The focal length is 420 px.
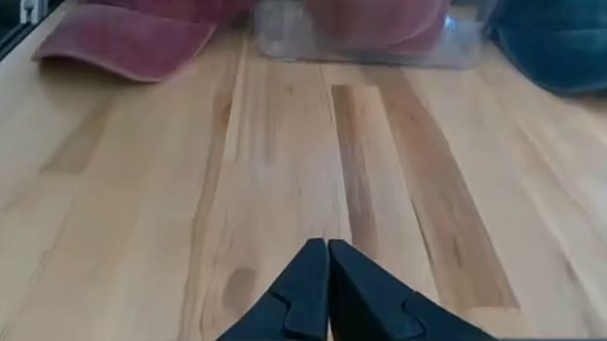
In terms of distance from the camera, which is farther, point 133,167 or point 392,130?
point 392,130

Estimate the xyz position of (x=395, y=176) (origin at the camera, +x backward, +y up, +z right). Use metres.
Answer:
(-0.303, -0.005, 0.066)

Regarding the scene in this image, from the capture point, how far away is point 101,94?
14.22 inches

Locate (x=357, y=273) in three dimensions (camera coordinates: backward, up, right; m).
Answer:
(-0.082, -0.020, 0.011)

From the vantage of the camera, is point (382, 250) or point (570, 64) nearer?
point (382, 250)

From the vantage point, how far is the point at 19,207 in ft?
0.849

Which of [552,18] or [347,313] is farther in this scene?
[552,18]

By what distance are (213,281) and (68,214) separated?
108mm

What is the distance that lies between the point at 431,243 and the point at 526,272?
56 millimetres

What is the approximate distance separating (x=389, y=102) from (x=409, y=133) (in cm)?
4.7

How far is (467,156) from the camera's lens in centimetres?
32.6

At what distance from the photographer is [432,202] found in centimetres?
28.6

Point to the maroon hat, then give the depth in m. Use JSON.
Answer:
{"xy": [151, 9], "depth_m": 0.394}

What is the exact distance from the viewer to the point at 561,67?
0.409m

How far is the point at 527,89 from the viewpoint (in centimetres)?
41.0

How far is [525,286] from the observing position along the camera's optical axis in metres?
0.239

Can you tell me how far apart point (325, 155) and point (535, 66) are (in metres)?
0.258

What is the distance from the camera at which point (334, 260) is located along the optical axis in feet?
0.294
